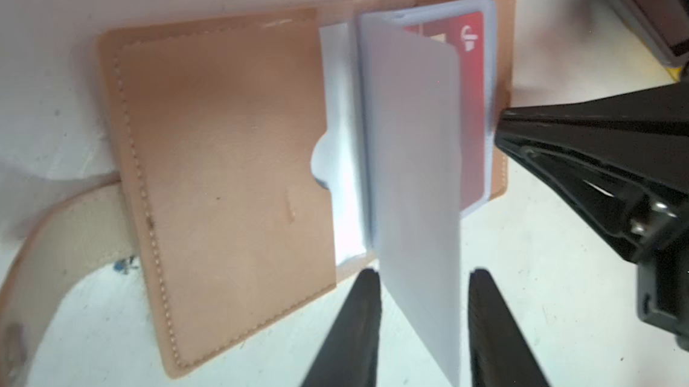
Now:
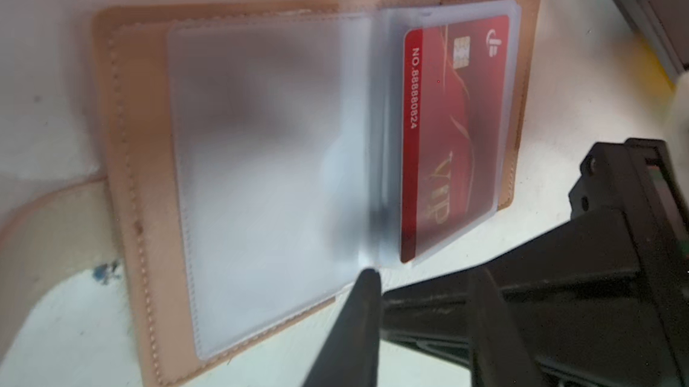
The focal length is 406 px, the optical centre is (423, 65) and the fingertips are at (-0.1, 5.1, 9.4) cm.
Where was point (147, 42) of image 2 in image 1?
[146, 58]
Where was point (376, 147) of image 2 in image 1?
[363, 142]
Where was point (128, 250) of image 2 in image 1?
[142, 243]
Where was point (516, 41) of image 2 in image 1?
[494, 35]
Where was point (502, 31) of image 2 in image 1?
[477, 26]
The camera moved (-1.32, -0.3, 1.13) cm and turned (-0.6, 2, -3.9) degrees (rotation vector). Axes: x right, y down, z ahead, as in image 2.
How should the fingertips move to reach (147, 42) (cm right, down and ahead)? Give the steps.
Match in image 1: (146, 58)
Lens distortion: small
Corrected for the turn = (146, 58) rotated by (0.6, -2, 3.9) degrees = (126, 34)
Shift in x = 126 - 147 = -21 px
Pixels from centre = 126 - 423 = -297 px
Depth = (focal length * move right - pixels from centre * move ahead) / shift = (406 * (-1.32) - (-297) * 1.13) / (-21) = (-535.92 - (-335.61)) / (-21) = -200.31 / (-21) = 9.5 cm
Right of the camera = (x - centre x) * depth / focal length = (147 - 423) * 9.5 / 406 = -6.5 cm
Down from the camera = (y - centre y) * depth / focal length = (42 - 65) * 9.5 / 406 = -0.5 cm
Offset = (right, down, depth) - fingertips = (-6.5, -0.5, 9.5) - (-0.1, 5.1, 9.4) = (-6.4, -5.6, 0.1) cm
Between the fingers? no
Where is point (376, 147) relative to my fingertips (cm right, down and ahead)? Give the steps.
Match in image 1: (363, 142)
Lens distortion: small
Corrected for the turn = (363, 142) rotated by (0.6, -2, 3.9) degrees = (344, 133)
Shift in x = 344 - 376 = -32 px
Pixels from centre = 344 - 423 = -79 px
Depth = (focal length * move right - pixels from centre * move ahead) / shift = (406 * (-1.32) - (-79) * 1.13) / (-32) = (-535.92 - (-89.27)) / (-32) = -446.65 / (-32) = 14.0 cm
Right of the camera = (x - centre x) * depth / focal length = (376 - 423) * 14.0 / 406 = -1.6 cm
Down from the camera = (y - centre y) * depth / focal length = (147 - 65) * 14.0 / 406 = 2.8 cm
Offset = (right, down, depth) - fingertips = (-1.6, 2.8, 14.0) - (-0.1, 5.1, 9.4) = (-1.5, -2.3, 4.6) cm
Between the fingers? no
